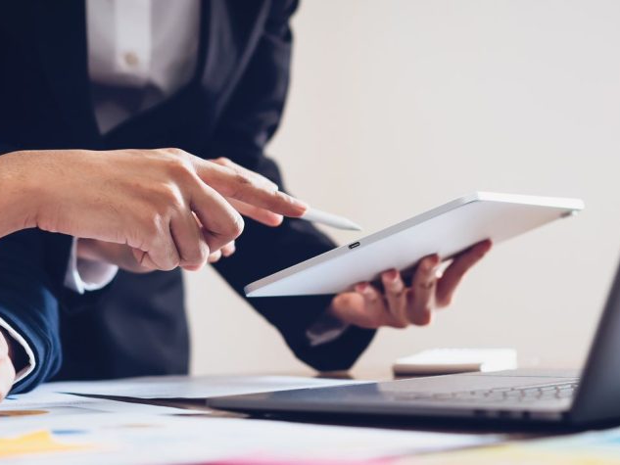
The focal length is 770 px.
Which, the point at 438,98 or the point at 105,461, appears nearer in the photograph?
the point at 105,461

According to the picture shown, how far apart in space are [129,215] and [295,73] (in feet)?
6.35

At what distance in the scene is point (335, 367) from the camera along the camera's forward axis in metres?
1.09

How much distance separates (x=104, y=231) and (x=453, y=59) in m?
1.73

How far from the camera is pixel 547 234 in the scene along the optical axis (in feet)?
6.51

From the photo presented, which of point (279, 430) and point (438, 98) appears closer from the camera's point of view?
point (279, 430)

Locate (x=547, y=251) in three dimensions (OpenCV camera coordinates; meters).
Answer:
(0.61, 0.05, 1.98)

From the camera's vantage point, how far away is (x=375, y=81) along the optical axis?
2.36 m

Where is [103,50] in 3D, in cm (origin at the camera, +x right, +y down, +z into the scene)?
(-29, -25, 108)

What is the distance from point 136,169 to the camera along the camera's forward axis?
62 cm

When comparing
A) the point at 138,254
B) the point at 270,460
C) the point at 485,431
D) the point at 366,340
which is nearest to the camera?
the point at 270,460

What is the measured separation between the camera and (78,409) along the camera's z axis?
1.87 ft

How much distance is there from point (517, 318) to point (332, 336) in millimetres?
1061

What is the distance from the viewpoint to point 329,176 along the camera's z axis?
244 centimetres

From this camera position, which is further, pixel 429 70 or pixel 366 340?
pixel 429 70

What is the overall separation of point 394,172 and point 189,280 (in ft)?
2.27

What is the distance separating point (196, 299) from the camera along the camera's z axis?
2.33 m

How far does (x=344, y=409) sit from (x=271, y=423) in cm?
5

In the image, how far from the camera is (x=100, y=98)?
1.11 metres

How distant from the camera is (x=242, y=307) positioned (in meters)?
2.42

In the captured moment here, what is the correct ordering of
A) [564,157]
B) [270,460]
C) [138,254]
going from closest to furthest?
[270,460] < [138,254] < [564,157]

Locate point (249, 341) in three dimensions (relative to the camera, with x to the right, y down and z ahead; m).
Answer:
(-0.19, 0.34, 2.43)

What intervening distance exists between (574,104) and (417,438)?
5.78 ft
